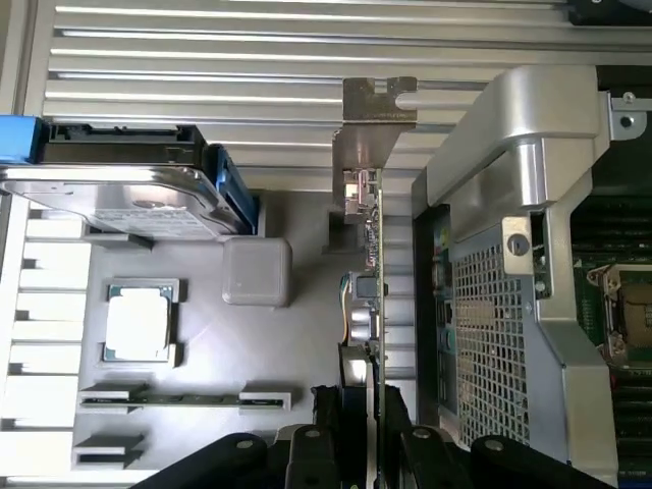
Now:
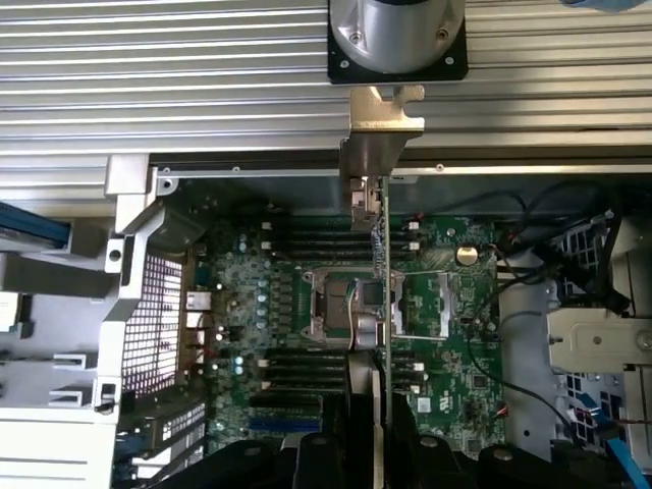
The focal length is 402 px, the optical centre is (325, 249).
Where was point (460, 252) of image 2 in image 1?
out of view
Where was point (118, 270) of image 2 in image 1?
[527, 270]
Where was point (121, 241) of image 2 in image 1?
[526, 221]
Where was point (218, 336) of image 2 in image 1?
hidden
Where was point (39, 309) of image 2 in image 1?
[190, 324]
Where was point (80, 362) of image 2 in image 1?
[282, 403]
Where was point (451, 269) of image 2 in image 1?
out of view
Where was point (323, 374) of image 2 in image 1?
[632, 411]
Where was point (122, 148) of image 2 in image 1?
[296, 97]
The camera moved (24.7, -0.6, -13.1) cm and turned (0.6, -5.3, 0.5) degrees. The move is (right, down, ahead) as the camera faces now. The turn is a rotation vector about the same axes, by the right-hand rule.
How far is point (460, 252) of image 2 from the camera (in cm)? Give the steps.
In image 1: out of view, so can't triangulate
Depth ≈ 39.9 cm
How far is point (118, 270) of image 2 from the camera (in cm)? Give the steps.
In image 1: (527, 270)
Lens distortion: small
With the camera's turn undone = (527, 270) rotated by (-0.6, 5.3, -0.5) degrees = (576, 273)
Disparity in x = 576 - 118 = 458 px
Pixels from centre = 576 - 325 = 251 px
Depth = (focal length * move right - pixels from centre * move ahead) / disparity = (402 * 24.7 - 251 * (-13.1)) / 458 = (9929.4 - (-3288.1)) / 458 = 13217.5 / 458 = 28.9 cm
